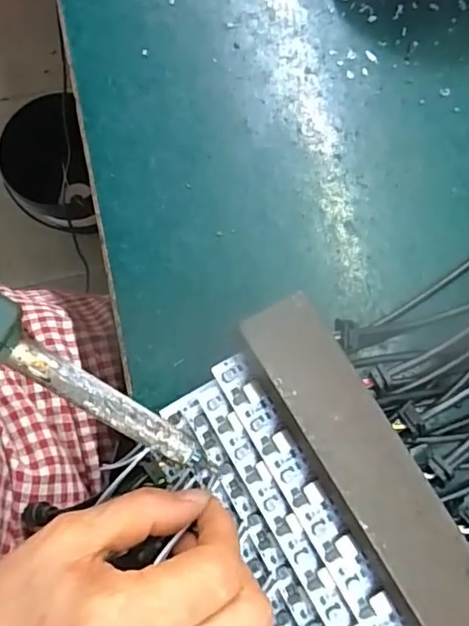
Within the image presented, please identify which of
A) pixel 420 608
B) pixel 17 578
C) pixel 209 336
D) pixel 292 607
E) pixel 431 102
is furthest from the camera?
pixel 431 102

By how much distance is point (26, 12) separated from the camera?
110.3 centimetres

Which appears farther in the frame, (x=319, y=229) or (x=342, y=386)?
(x=319, y=229)

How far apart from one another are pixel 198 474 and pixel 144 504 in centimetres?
3.9

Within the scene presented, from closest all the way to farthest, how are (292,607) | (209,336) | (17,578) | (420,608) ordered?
(17,578)
(420,608)
(292,607)
(209,336)

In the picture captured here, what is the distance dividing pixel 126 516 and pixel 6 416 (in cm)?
15.2

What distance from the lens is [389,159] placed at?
0.301 metres

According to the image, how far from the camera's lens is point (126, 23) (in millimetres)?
312

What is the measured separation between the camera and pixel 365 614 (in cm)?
23.1

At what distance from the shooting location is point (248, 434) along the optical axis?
24.4 cm

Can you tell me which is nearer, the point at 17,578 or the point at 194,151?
the point at 17,578

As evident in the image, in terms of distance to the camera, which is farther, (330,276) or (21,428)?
(21,428)

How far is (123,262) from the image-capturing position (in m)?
0.287

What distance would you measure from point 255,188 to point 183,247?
0.051 meters

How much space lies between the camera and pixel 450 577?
8.55 inches

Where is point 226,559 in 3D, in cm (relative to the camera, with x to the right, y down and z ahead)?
(-0.3, 8.8, 20.2)

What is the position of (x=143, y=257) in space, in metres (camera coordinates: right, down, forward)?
(-0.049, -0.030, 0.288)

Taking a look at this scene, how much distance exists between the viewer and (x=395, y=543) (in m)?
0.217

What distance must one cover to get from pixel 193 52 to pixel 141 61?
0.031 metres

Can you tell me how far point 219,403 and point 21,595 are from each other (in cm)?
10.5

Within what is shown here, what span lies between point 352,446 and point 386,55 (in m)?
0.226

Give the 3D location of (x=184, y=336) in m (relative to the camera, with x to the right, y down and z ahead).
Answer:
(-0.026, 0.011, 0.279)

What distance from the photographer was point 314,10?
1.035 feet
